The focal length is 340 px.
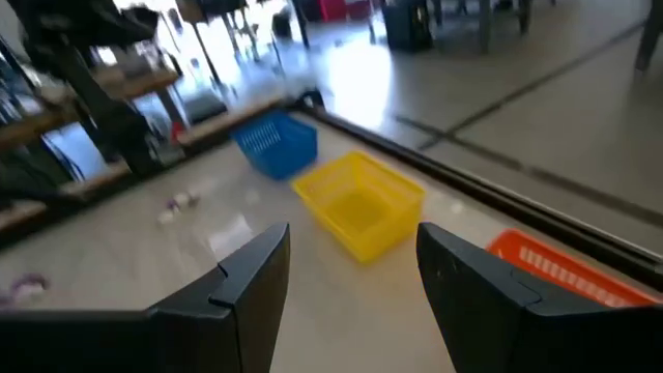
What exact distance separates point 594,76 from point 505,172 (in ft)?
4.18

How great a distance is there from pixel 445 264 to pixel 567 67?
121.38 inches

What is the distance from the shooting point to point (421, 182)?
491mm

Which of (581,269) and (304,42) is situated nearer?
(581,269)

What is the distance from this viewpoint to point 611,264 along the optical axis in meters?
0.32

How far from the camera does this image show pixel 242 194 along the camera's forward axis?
556mm

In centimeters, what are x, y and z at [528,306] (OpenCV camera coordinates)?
(3.6, 2.2, 6.1)

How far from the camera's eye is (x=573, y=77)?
234.6 centimetres

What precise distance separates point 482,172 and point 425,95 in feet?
3.54

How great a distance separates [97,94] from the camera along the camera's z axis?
59.6 cm

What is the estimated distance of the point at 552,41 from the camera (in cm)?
290.6

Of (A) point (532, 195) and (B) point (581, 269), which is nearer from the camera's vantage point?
(B) point (581, 269)

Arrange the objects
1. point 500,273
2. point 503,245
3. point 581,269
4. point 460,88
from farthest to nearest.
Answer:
point 460,88 > point 503,245 > point 581,269 > point 500,273

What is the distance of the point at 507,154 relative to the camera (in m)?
1.85

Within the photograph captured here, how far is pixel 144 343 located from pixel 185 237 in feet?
1.65

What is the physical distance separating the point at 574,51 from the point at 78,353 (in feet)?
11.37

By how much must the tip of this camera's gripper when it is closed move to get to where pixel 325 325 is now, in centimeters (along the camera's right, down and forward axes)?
(-1.3, 12.2, 22.6)

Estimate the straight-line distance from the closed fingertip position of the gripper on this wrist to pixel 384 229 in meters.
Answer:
0.27

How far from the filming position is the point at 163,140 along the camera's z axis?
81.1cm

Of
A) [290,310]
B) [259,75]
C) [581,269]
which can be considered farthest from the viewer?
[259,75]

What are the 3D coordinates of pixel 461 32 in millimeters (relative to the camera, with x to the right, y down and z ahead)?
(1452, -1664, 3660)

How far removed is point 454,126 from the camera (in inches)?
86.26

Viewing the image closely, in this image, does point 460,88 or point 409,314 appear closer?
point 409,314

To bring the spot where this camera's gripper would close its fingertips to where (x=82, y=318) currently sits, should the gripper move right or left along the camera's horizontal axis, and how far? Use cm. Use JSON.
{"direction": "left", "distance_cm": 3.6}

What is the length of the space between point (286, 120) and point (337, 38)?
3938mm

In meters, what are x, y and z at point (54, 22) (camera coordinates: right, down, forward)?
(-0.348, -0.206, 0.423)

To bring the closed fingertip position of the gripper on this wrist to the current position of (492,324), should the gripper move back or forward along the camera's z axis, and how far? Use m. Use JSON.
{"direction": "back", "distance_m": 0.040}
